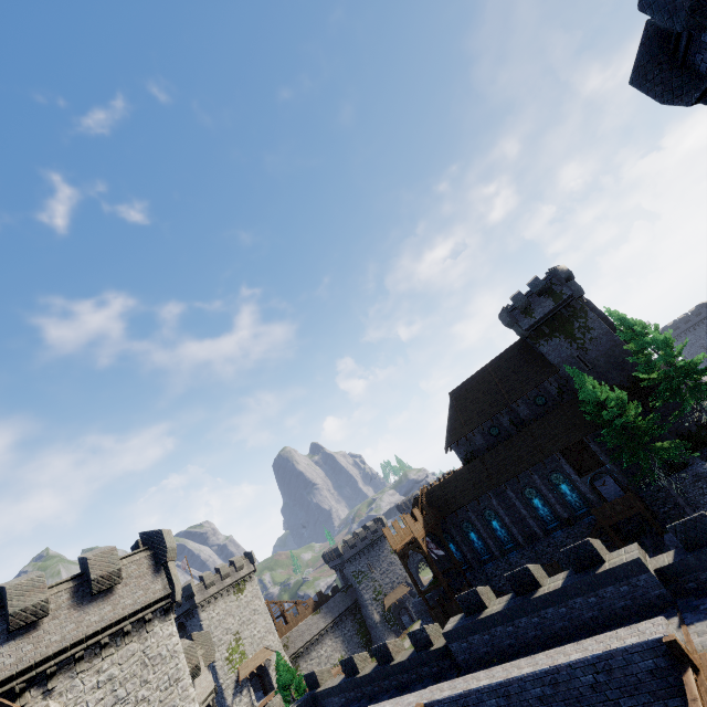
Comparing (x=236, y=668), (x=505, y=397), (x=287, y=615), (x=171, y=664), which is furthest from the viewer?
(x=287, y=615)

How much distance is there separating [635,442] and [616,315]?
1044 cm

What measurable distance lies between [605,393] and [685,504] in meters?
9.31

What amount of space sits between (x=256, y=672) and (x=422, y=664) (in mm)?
43756

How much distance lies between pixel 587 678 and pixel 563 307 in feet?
107

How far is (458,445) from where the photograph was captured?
42.3 meters

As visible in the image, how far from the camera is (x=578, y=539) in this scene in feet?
105

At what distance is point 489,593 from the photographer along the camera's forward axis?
1792 centimetres

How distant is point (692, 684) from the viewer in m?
9.20

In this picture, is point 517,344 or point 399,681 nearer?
point 399,681

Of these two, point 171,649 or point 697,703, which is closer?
point 697,703

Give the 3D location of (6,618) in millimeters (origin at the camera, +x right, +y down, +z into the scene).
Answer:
(-15072, 11478, 15336)

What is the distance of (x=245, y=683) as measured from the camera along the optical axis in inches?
1817

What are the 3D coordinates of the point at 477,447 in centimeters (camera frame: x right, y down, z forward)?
(1441, 1095, 4100)

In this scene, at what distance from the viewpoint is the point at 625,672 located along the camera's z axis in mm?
10727

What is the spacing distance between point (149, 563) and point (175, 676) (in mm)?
5546

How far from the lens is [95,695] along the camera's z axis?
52.2 feet

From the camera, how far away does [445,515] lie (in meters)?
39.4

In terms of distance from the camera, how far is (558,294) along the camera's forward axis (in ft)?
119

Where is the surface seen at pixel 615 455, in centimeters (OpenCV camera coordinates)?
(2191, 853, 2952)

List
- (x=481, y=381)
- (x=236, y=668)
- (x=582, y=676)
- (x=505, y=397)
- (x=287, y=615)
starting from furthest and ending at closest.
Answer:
(x=287, y=615) > (x=236, y=668) > (x=481, y=381) > (x=505, y=397) > (x=582, y=676)

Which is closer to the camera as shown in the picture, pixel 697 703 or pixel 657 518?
pixel 697 703

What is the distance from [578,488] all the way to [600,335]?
1480 centimetres
